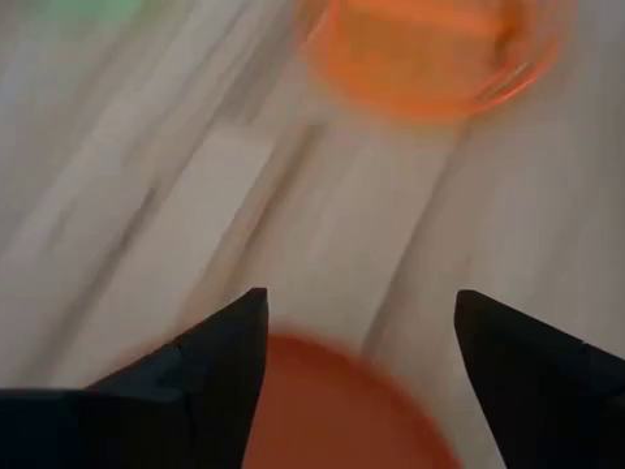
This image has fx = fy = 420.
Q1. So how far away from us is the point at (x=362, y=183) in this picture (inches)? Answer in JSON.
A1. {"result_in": 8.9}

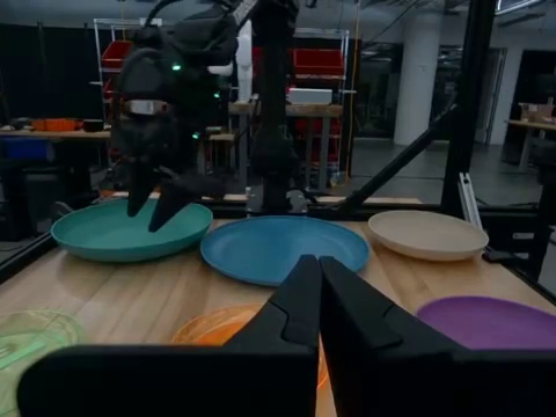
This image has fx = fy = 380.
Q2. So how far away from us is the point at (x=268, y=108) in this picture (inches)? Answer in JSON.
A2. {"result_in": 26.5}

